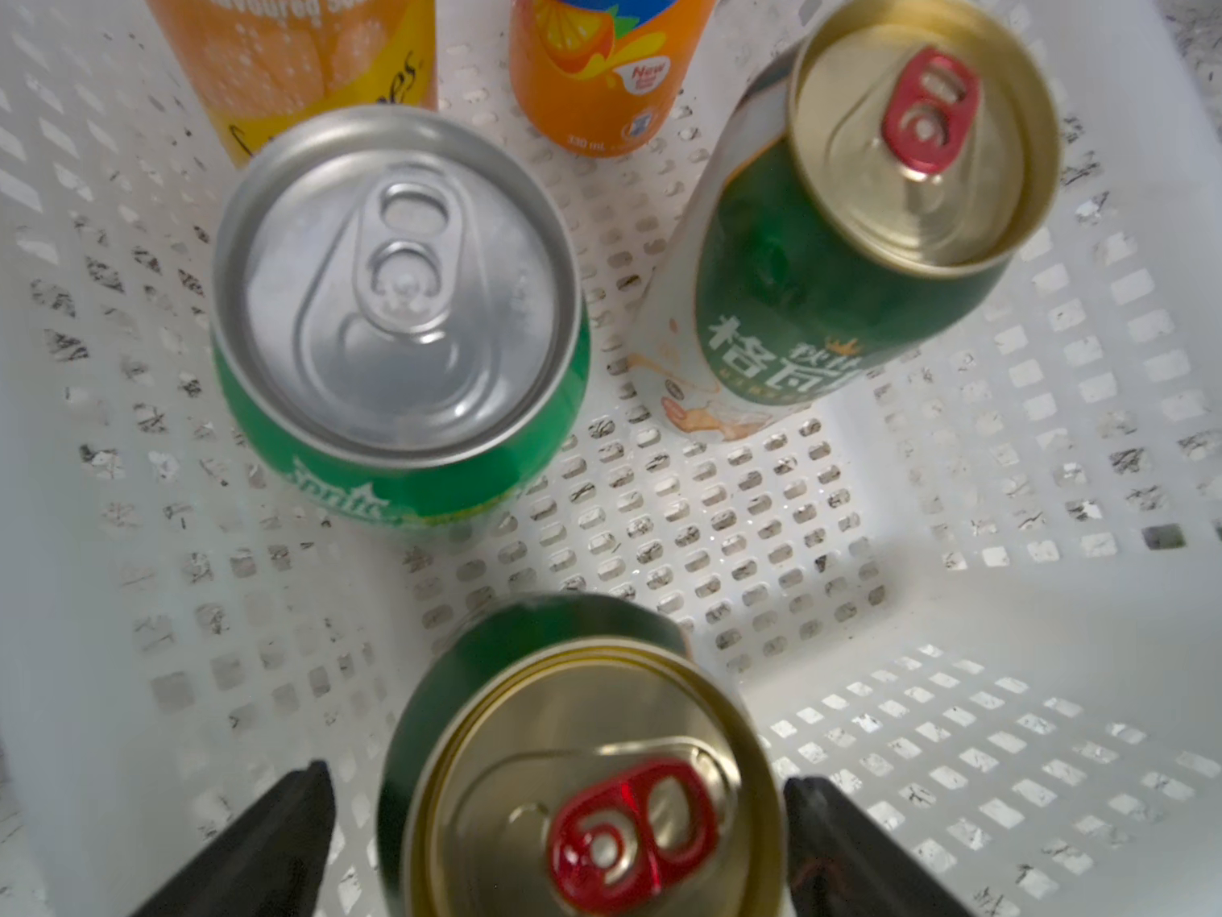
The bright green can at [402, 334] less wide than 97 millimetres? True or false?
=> true
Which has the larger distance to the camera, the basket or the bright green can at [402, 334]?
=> The basket, by depth.
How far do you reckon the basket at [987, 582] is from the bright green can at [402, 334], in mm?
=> Best guess: 216 millimetres.
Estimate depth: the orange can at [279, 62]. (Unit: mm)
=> Looks like 113 millimetres.
